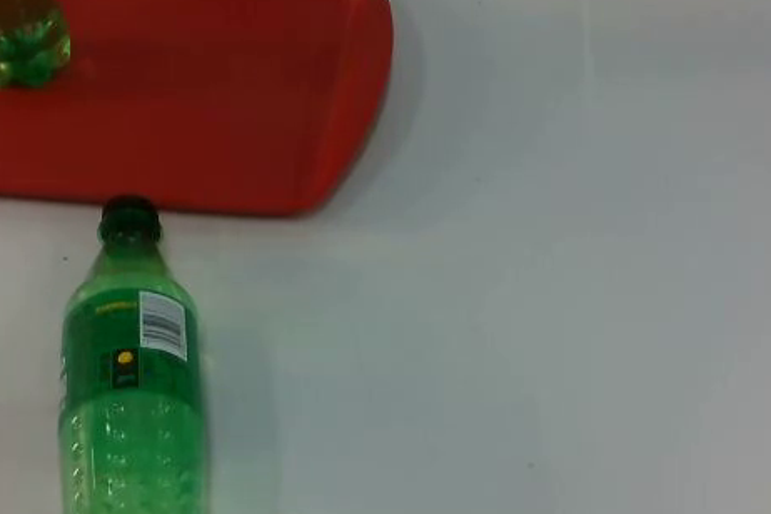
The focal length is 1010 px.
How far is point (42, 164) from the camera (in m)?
0.603
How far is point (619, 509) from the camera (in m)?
0.450
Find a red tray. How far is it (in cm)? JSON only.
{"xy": [221, 87], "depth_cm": 64.9}
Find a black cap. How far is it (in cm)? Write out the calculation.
Position in the image: (127, 214)
Opposite edges: (102, 218), (157, 218)
Size in the image = 157 - 102 = 55 px
Real size ≈ 2.8 cm
Depth = focal length × real size / size in the image = 1010 × 2.8 / 55 = 51.4 cm
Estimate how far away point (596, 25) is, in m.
0.694
